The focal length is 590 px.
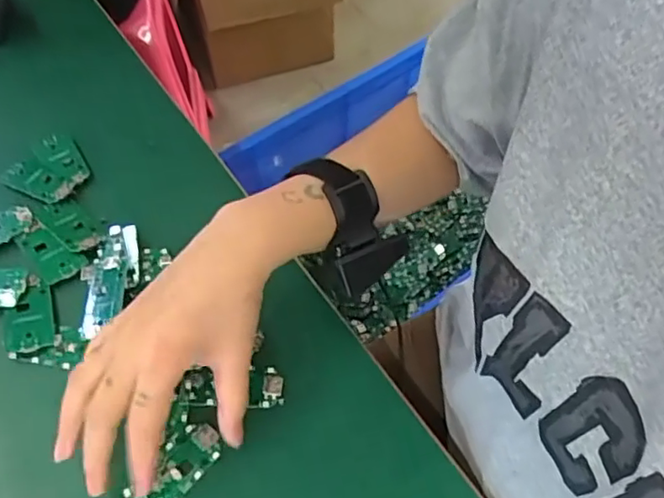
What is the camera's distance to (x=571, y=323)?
24.9cm

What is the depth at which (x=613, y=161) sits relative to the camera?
0.23 metres

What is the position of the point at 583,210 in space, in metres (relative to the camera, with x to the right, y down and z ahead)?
(0.105, -0.016, 0.239)

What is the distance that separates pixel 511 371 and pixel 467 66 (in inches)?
7.92

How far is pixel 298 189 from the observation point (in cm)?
39.4

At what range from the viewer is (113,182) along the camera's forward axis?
0.51 meters

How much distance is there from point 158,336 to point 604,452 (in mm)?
235

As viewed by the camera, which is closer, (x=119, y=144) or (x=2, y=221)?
(x=2, y=221)

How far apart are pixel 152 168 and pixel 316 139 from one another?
1.575 feet

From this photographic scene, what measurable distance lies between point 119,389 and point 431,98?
0.28 m

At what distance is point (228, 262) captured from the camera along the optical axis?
13.92 inches

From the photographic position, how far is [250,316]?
1.198ft

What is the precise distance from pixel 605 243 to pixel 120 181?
40.6 centimetres

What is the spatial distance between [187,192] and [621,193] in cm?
38.0

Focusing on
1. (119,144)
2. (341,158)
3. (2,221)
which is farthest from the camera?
(119,144)

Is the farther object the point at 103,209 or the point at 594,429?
the point at 103,209

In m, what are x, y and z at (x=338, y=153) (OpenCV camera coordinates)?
(0.005, -0.070, 0.430)

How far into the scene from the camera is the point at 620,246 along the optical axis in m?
0.23

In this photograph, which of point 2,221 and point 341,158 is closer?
point 341,158

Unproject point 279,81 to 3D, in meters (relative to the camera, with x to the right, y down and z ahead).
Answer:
(-0.143, -0.466, 1.647)

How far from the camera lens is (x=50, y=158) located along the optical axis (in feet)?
1.71

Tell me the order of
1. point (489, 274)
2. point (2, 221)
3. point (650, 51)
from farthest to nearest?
point (2, 221), point (489, 274), point (650, 51)

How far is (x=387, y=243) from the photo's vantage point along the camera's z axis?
0.42 m
